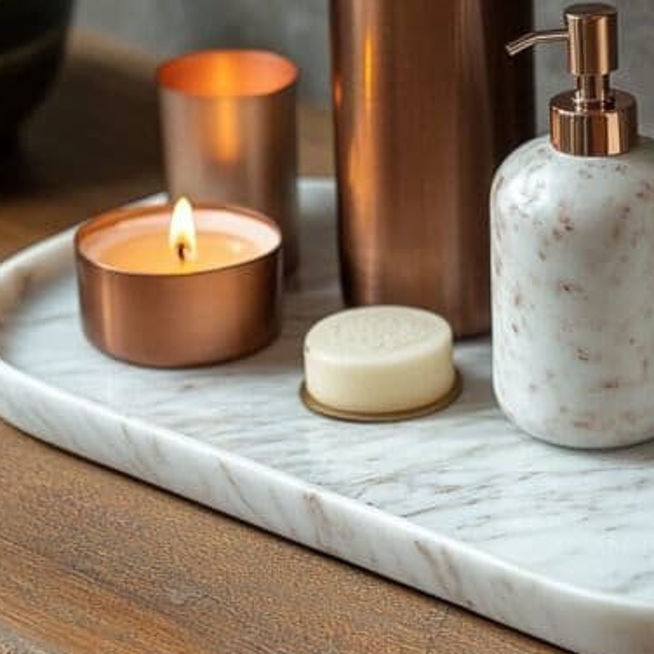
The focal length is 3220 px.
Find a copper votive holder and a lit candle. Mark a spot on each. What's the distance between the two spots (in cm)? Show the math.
Copper votive holder: at (233, 133), depth ≈ 116.7 cm
Lit candle: at (180, 282), depth ≈ 108.3 cm
Offset across the image ≈ 4.9 cm
Depth offset = 116.7 − 108.3 = 8.4 cm
Distance = √(offset across the image² + depth offset²) = √(4.9² + 8.4²) = 9.7 cm
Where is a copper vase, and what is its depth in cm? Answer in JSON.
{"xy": [425, 60], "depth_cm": 107.5}
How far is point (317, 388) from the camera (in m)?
1.063
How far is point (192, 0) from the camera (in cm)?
141.8
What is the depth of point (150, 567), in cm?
100.1
